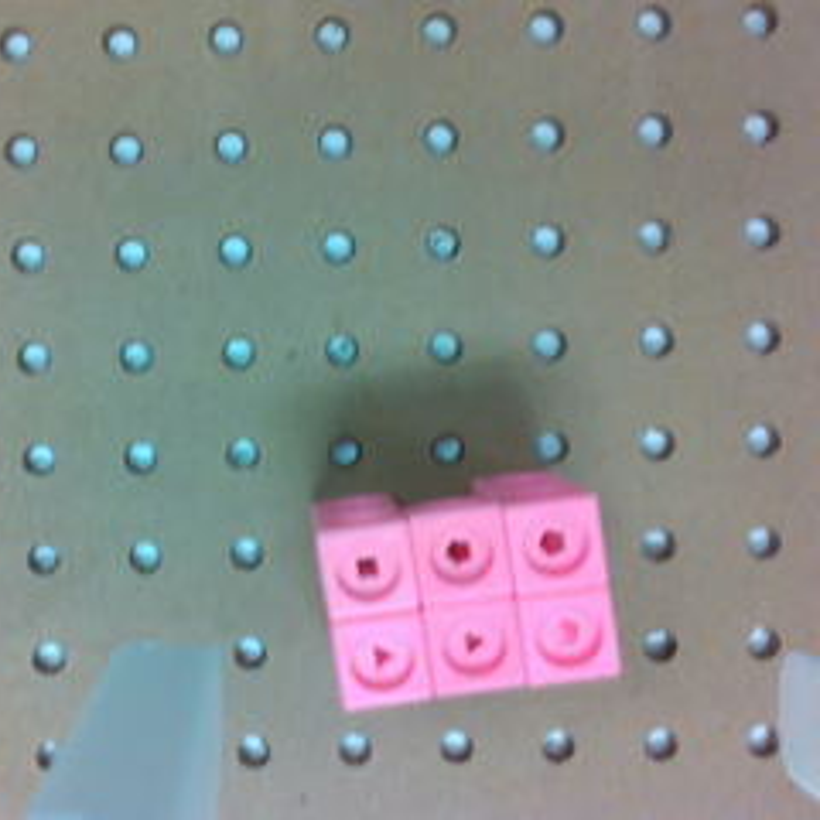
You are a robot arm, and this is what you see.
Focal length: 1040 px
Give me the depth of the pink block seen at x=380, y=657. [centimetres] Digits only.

22.2

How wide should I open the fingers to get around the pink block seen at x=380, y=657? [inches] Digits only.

0.7

